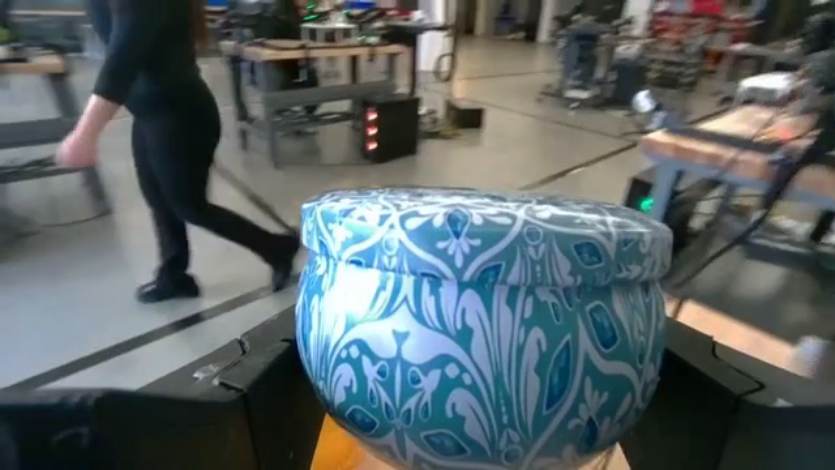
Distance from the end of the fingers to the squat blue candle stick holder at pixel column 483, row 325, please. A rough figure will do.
Estimated at 5 centimeters.

